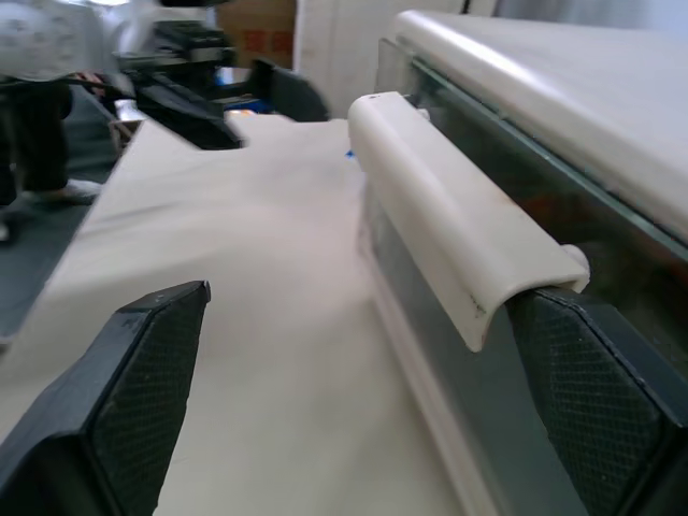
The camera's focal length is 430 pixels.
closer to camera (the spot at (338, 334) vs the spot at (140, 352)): spot at (140, 352)
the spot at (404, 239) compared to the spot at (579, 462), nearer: spot at (579, 462)
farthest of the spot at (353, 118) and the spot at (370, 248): spot at (370, 248)
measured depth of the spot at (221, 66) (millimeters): 258
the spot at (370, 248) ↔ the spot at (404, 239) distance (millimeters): 137
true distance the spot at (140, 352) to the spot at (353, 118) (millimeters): 134
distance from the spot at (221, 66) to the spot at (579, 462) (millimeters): 266
